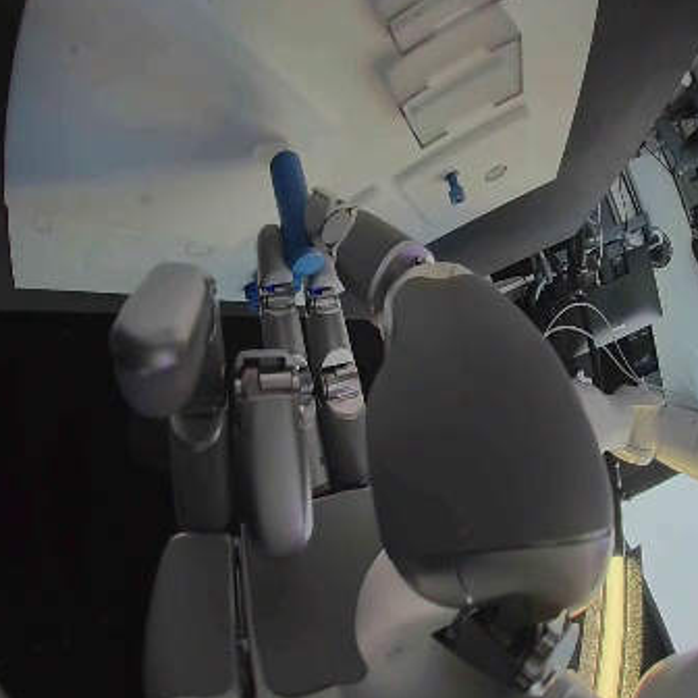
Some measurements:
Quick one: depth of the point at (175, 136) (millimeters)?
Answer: 108 mm.
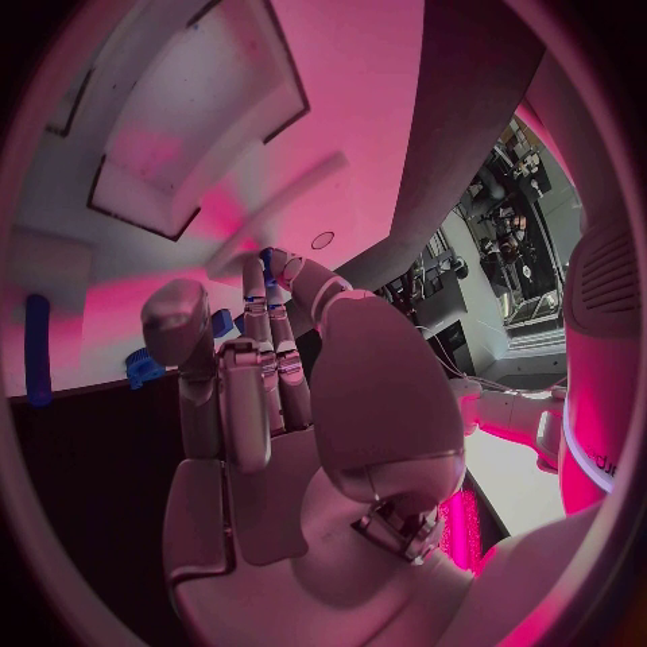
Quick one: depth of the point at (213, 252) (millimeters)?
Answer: 105 mm.
